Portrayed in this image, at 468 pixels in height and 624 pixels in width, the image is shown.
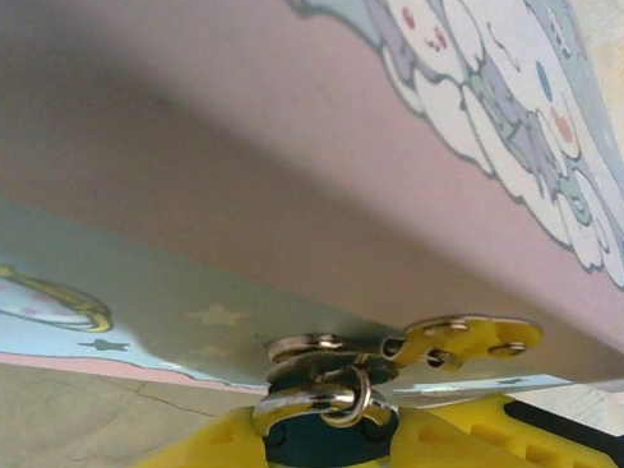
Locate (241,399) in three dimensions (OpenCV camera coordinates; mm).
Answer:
(-22, 52, 156)

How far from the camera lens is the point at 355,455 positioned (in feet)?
0.280

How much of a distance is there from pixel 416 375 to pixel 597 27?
1.415ft

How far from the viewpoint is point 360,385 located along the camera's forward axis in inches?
2.95

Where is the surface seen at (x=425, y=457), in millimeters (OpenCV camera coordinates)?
(17, 33, 71)

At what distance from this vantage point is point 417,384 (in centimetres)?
9.6

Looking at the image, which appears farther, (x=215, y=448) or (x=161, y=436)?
(x=161, y=436)

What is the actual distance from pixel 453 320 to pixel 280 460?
4.4cm

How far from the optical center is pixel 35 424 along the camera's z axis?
4.57 inches

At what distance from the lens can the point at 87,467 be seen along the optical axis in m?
0.124

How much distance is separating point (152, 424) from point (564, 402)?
1.021ft

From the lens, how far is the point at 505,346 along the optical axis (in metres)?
0.066

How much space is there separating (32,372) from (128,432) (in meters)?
0.030

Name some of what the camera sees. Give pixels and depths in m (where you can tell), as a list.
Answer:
- tin (306, 137)
- padlock (332, 436): 0.085 m

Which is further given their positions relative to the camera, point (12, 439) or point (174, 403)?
point (174, 403)

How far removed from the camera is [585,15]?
1.263 ft

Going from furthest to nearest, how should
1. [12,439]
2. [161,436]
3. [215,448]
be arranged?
[161,436] → [12,439] → [215,448]

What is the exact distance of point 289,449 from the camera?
3.35 inches
